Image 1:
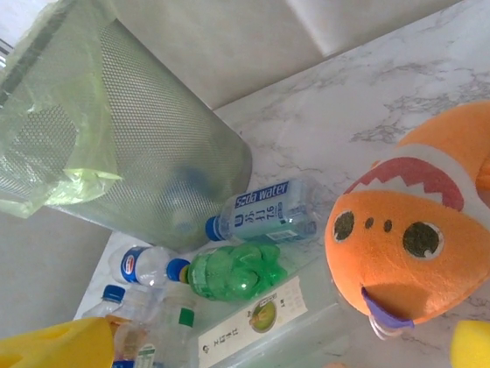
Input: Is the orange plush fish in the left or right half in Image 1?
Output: Right
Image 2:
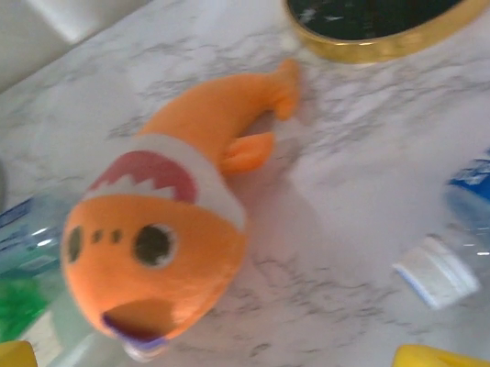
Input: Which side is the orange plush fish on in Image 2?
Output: Left
